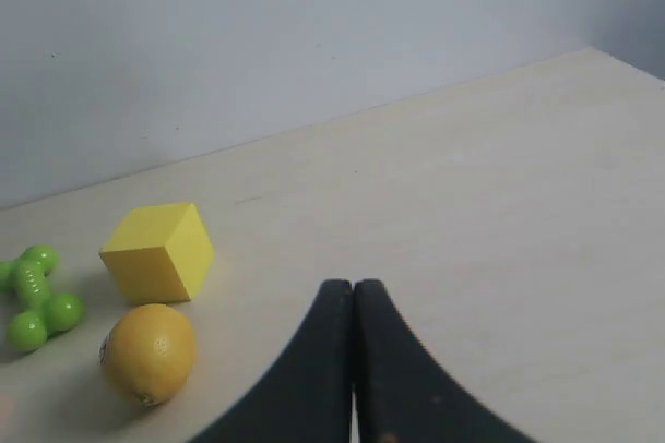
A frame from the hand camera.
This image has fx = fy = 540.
- does the tool need to go right to center on the yellow cube
Return JSON.
- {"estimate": false}
- Measured only along the gripper's pointing direction, how far away from the fingertips is the yellow cube, in centimeters? Return JSON.
- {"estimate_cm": 27.3}
- What vertical correction in the tool frame aligns the tool tip with the lemon, in centimeters? Return JSON. Count up as positive.
- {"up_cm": -14.9}
- On which side, left or right, of the fingers is the lemon? Return JSON.
- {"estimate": "left"}
- Looking down the gripper's axis, how far ahead of the tips is the lemon, in centimeters? Return JSON.
- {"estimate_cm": 17.8}
